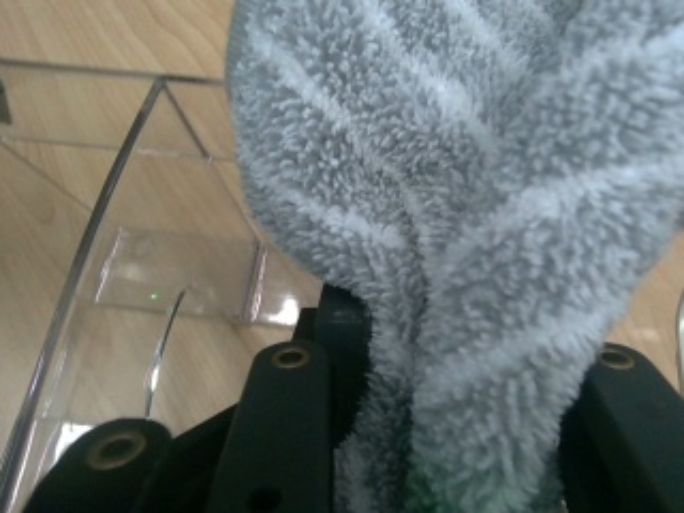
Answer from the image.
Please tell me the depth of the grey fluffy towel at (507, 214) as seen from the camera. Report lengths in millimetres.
Roughly 65 millimetres.
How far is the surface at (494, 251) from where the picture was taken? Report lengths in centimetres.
Roughly 6.6 centimetres.
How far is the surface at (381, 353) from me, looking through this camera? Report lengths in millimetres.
Close to 80 millimetres.
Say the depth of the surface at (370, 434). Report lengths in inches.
3.2 inches from the camera.
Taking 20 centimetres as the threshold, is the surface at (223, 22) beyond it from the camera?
Yes.
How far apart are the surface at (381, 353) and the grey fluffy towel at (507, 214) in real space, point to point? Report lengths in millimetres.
About 32 millimetres apart.
